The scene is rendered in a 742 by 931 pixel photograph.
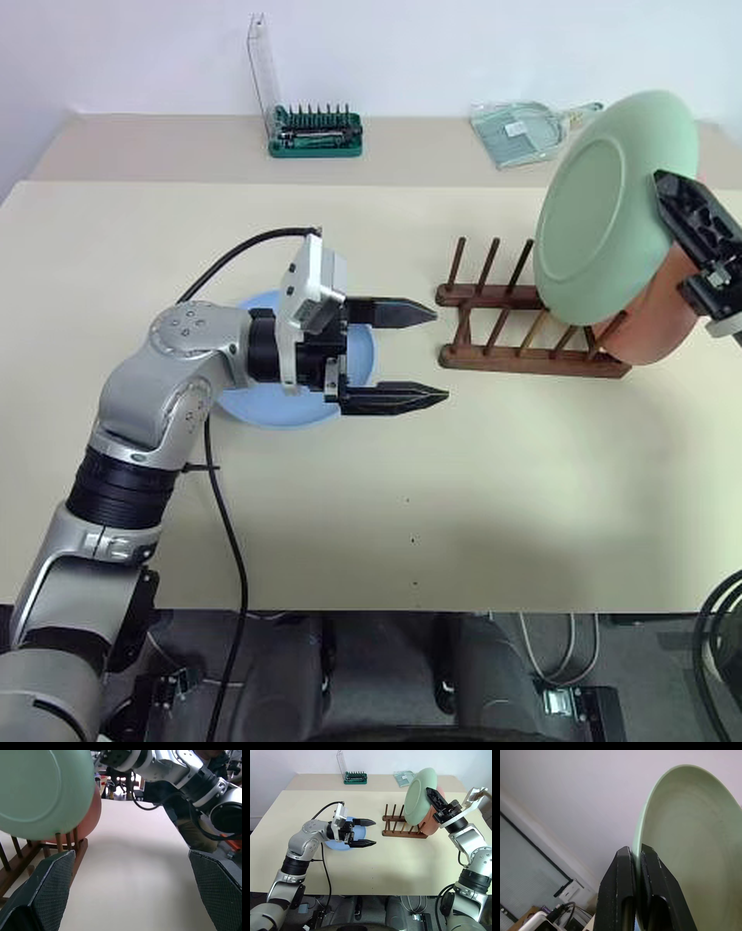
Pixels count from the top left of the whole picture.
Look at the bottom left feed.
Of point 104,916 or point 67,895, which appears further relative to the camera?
point 104,916

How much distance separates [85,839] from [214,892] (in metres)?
0.32

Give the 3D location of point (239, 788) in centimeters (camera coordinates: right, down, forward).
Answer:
(21.1, -9.3, 29.6)

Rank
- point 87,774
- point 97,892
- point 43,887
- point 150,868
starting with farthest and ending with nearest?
point 150,868, point 97,892, point 87,774, point 43,887

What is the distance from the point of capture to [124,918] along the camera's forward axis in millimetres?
228

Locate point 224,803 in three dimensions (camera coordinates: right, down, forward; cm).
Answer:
(17.7, -6.4, 28.5)

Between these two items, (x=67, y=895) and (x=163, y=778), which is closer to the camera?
(x=67, y=895)

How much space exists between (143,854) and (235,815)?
0.603 feet

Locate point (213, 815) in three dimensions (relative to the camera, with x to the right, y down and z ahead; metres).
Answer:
(0.167, -0.045, 0.300)

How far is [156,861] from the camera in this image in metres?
0.35

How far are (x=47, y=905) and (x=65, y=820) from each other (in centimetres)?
16.9

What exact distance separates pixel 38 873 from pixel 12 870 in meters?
0.26

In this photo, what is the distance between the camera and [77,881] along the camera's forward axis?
0.28m

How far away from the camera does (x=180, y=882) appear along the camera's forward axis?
0.976ft

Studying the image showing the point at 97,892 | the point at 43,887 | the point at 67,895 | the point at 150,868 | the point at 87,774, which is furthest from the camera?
the point at 150,868

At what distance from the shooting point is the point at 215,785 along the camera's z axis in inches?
11.59

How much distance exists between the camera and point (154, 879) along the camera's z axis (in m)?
0.30

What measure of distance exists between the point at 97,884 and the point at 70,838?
0.11 meters

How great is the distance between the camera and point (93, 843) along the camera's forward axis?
1.276ft

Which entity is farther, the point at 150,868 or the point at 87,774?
the point at 150,868

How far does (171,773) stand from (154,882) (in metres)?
0.20

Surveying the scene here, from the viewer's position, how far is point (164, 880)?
0.30 m

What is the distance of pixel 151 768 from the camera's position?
10.97 inches
